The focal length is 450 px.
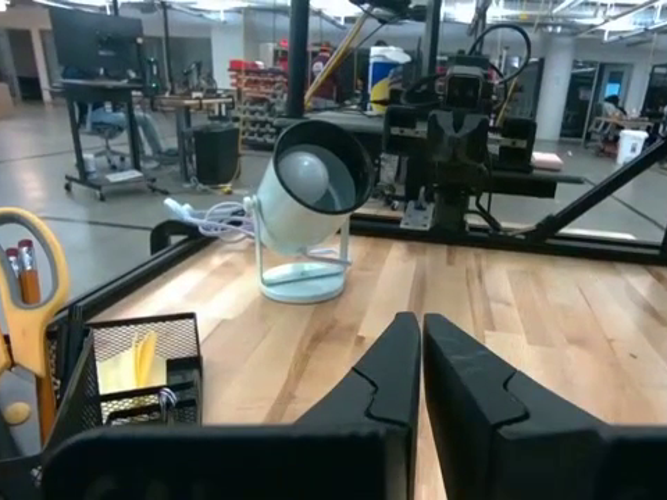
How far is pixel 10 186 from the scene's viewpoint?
2795 mm

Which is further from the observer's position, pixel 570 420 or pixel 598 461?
pixel 570 420

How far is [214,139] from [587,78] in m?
2.975

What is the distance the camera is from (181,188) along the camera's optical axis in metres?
2.937

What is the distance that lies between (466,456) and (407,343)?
0.023m

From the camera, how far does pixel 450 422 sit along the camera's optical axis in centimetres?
7.6

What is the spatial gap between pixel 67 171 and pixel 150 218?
1098mm

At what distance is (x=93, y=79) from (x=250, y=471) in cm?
383.2

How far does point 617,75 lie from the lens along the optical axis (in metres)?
3.421

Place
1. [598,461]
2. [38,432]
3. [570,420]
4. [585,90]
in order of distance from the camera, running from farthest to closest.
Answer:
1. [585,90]
2. [38,432]
3. [570,420]
4. [598,461]

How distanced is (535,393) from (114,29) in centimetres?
383.6

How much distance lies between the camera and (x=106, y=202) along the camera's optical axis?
2605 mm

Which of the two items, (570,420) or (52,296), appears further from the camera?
(52,296)

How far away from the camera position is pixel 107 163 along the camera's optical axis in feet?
10.872

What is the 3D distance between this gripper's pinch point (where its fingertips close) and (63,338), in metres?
0.243

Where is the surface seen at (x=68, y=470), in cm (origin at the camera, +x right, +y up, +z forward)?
(-2.1, -1.8, 3.8)

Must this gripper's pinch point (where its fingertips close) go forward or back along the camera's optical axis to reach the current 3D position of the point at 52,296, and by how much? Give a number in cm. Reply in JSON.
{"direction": "forward", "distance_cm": 16.3}

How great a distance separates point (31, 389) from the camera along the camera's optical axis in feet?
0.843

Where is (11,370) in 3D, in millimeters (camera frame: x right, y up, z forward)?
(-172, -65, 258)

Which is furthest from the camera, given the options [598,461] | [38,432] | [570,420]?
[38,432]

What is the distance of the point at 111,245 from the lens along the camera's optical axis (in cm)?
211.9

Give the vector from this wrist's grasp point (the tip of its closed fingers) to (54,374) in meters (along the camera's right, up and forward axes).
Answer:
(-0.177, -0.050, 0.160)

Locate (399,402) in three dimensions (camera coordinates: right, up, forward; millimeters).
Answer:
(9, -22, 63)

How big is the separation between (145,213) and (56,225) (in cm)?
39.2

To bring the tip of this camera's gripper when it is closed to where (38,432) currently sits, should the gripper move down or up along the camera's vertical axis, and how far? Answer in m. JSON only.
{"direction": "down", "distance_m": 0.075}

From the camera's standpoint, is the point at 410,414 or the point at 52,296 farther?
the point at 52,296

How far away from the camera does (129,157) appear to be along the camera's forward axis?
3480 mm
